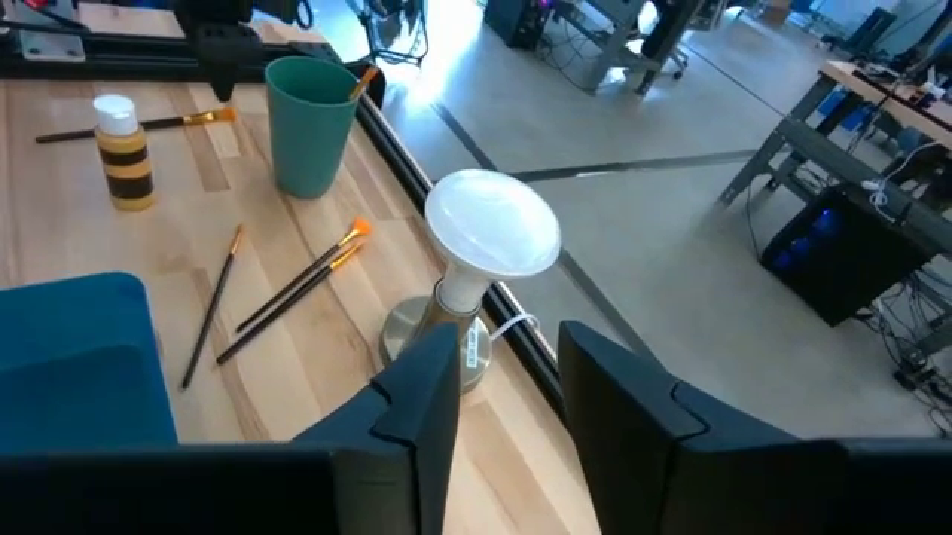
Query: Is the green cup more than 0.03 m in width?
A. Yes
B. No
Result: A.
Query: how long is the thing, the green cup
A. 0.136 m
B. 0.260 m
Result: A.
